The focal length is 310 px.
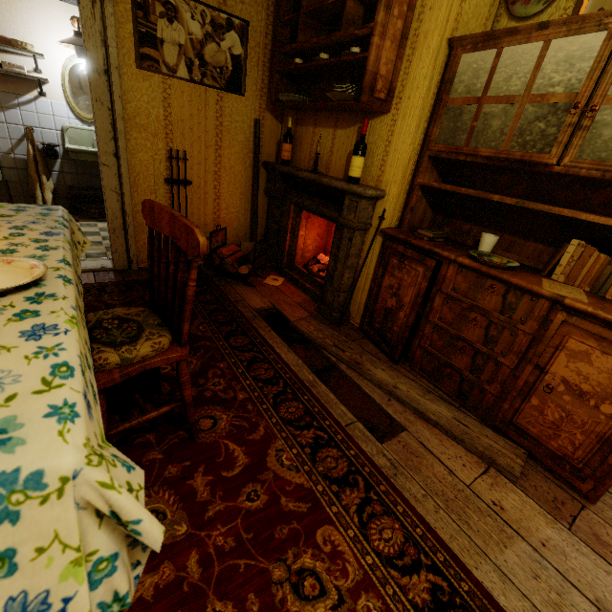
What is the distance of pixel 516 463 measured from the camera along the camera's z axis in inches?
68.2

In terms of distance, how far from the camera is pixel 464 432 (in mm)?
1877

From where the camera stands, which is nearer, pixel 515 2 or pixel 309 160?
pixel 515 2

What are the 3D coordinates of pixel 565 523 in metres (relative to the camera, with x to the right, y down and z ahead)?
(1.28, 1.07, 1.51)

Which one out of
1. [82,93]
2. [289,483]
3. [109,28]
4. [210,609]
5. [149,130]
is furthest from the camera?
[82,93]

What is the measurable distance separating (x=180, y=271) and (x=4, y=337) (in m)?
0.57

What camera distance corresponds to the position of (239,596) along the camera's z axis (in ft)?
3.50

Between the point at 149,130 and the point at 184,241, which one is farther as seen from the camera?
the point at 149,130

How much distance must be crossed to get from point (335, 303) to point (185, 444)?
5.80ft

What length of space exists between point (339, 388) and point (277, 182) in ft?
7.94

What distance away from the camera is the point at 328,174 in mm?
2975

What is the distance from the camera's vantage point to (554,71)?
1577mm

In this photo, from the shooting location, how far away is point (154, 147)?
2.91 m

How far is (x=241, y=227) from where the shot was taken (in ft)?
12.4

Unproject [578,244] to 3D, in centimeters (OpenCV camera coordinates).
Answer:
(157, -36, 177)

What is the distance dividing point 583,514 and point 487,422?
59 centimetres

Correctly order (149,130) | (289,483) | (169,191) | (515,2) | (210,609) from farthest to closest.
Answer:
(169,191)
(149,130)
(515,2)
(289,483)
(210,609)

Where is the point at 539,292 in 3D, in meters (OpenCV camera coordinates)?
(1.27, -0.08, 1.66)

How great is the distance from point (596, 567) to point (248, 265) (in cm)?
315

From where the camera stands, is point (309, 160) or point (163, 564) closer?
point (163, 564)

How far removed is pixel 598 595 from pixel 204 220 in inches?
153

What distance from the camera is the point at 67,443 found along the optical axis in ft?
1.84

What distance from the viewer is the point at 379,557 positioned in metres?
1.24
